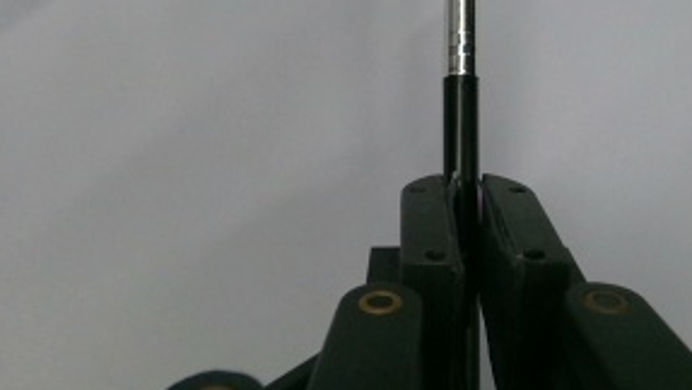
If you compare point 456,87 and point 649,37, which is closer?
point 456,87

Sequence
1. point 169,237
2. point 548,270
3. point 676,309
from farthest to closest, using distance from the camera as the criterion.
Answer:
point 169,237, point 676,309, point 548,270

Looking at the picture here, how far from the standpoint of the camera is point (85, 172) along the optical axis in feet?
0.496

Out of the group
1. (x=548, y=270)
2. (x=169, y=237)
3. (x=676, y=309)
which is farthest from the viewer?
(x=169, y=237)

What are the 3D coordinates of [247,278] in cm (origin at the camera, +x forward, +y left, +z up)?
(13.8, 2.5, -2.1)

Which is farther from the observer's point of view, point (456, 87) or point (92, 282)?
point (92, 282)

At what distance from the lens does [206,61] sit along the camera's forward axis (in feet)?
0.502

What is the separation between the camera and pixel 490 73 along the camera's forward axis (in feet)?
0.458

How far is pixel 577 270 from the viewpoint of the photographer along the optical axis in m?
0.074

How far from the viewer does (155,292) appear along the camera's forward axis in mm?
141

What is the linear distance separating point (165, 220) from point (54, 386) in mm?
48

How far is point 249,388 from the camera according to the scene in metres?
0.062

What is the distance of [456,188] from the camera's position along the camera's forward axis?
94 mm

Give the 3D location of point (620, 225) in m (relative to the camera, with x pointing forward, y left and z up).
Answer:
(0.126, -0.070, -0.008)

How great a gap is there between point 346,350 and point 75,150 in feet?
0.394

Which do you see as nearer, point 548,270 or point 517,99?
point 548,270

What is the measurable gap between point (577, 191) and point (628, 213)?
14 millimetres

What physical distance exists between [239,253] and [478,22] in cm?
9.0

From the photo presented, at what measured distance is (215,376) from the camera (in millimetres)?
64

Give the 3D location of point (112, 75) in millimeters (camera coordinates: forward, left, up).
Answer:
(156, 65, 34)

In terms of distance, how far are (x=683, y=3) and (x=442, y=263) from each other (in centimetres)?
11.9

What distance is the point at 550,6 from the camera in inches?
5.55

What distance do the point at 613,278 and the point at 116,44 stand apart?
0.494 ft
